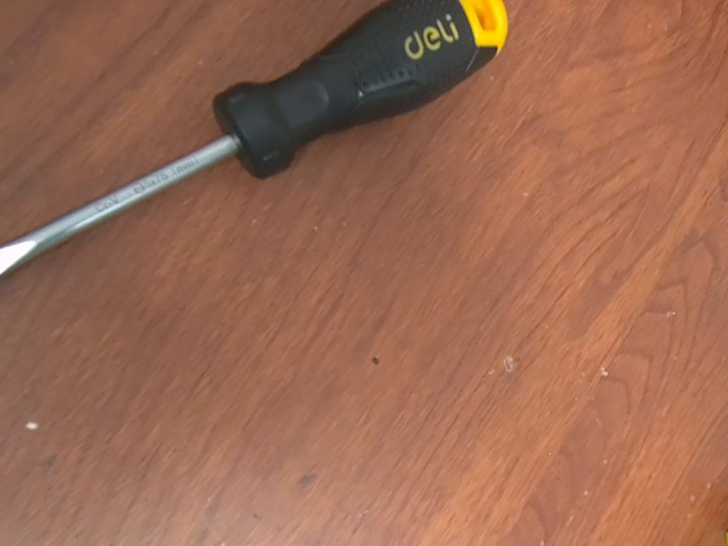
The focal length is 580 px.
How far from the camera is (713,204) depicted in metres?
0.24

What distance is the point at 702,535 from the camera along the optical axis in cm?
23.2

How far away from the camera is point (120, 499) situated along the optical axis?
174mm

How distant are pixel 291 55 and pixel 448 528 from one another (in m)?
0.15

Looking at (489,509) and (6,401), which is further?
(489,509)

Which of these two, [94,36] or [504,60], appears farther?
[504,60]

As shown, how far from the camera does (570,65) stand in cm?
22.3

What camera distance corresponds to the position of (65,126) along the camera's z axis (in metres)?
0.18

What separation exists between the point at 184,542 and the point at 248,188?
9.6cm

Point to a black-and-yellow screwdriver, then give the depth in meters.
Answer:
[341,80], 0.174 meters

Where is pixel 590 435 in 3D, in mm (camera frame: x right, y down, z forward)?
(90, 61, 217)

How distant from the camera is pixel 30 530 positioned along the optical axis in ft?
0.55

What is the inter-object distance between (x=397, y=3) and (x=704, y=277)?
0.17 metres

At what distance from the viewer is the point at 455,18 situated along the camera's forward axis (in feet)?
0.59

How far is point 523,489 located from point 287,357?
0.10 metres

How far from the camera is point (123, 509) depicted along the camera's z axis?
17.4 cm

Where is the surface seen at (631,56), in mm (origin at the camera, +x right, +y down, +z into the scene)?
(109, -83, 233)

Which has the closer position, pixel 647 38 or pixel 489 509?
pixel 489 509
